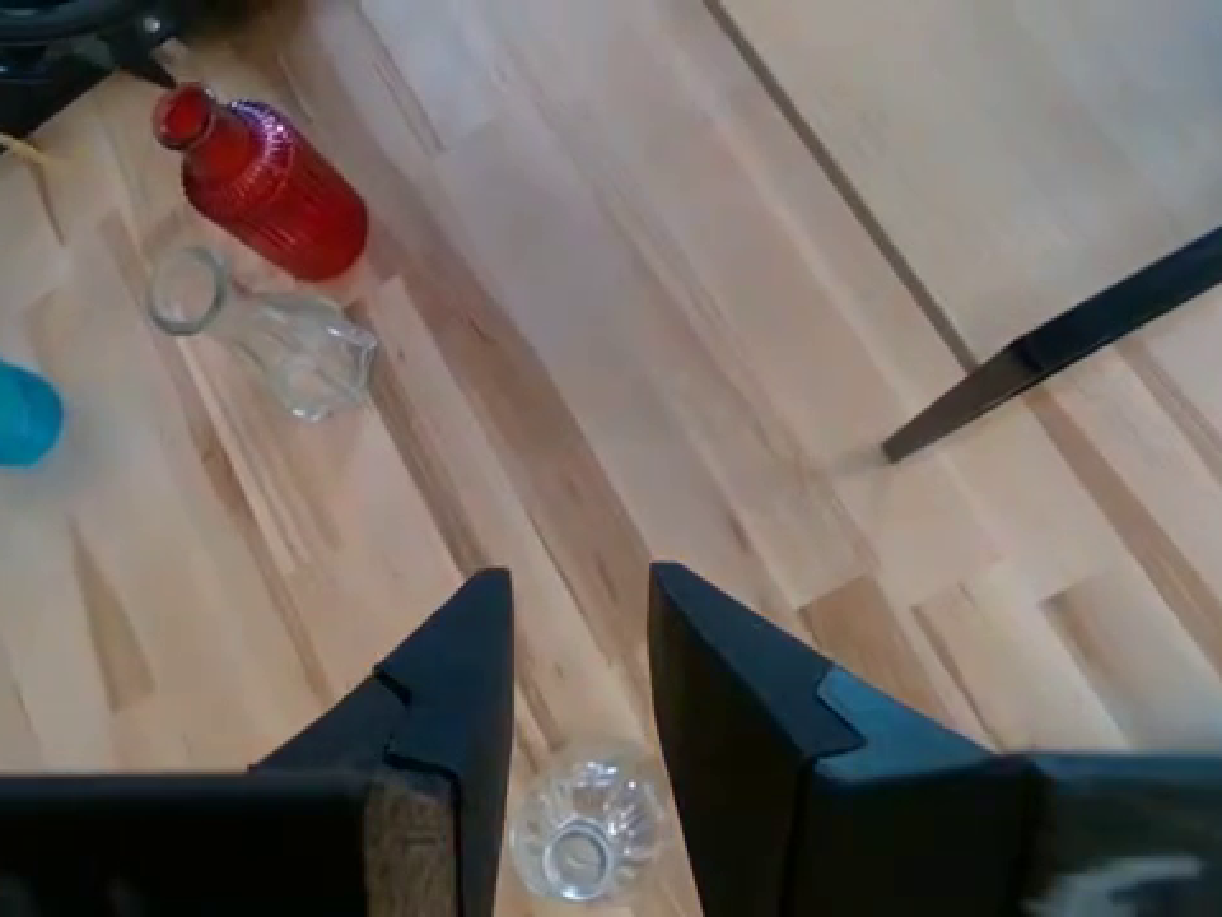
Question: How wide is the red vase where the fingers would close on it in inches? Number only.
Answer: 2.2

